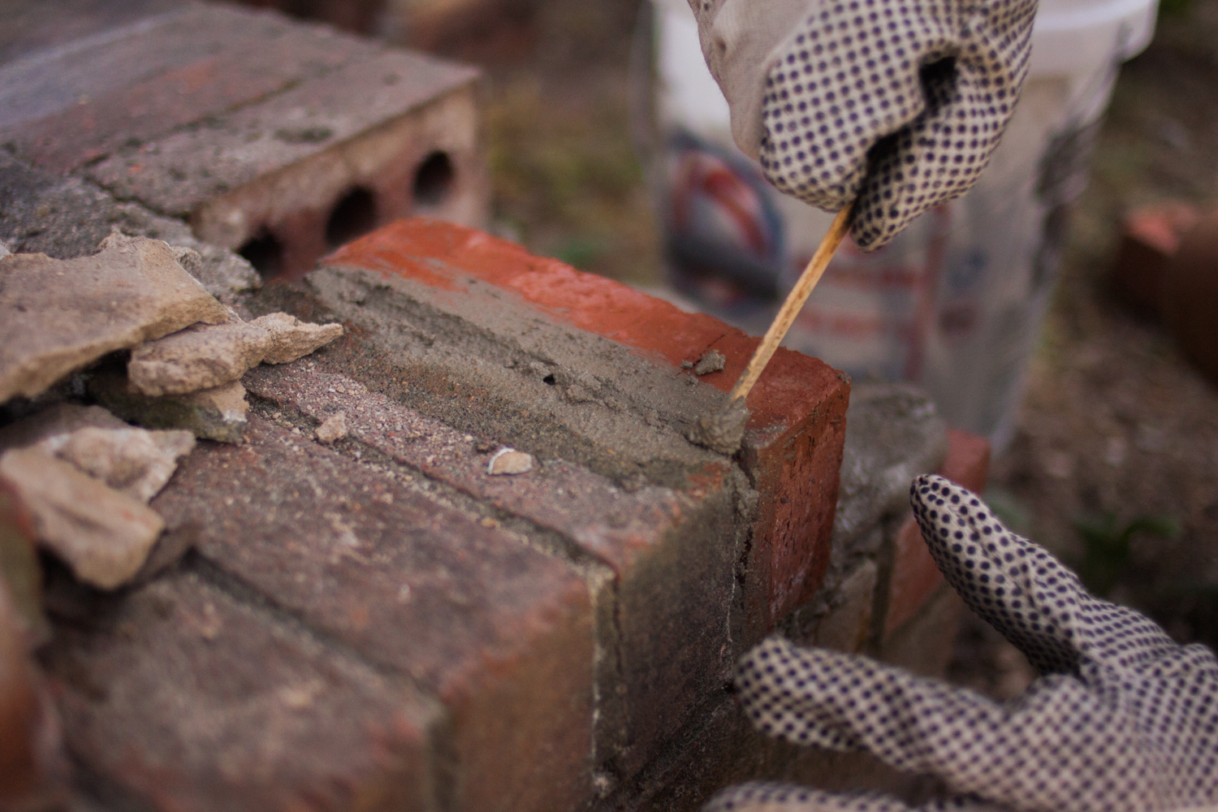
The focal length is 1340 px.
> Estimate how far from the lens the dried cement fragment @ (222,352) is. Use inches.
16.7 inches.
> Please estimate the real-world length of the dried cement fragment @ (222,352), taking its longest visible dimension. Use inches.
2.7 inches.
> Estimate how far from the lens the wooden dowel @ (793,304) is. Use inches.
17.1 inches.
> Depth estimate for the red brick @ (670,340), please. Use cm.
46.3 centimeters.
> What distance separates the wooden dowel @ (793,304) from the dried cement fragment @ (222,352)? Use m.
0.182 meters.
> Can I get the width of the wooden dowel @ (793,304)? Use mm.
5 millimeters.
